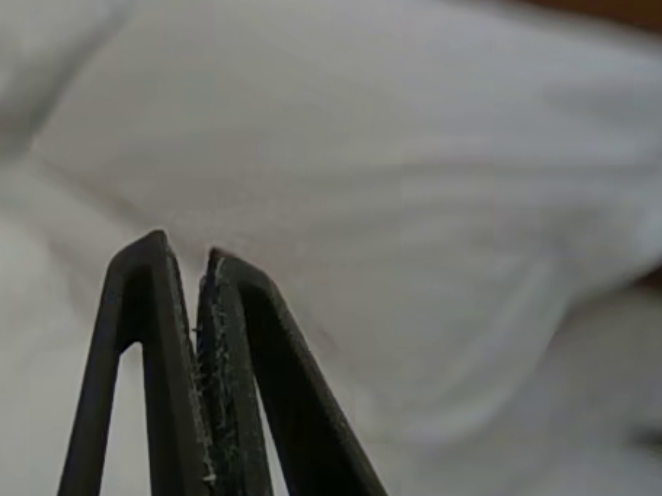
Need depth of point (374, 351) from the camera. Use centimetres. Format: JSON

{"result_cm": 76.2}

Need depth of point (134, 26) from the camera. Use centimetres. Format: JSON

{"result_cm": 113.9}

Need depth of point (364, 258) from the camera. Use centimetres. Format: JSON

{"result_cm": 79.5}

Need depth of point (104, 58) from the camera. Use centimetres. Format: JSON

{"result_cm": 114.5}

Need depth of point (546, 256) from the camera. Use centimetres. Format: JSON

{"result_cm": 75.6}

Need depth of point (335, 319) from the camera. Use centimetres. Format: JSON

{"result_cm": 79.3}

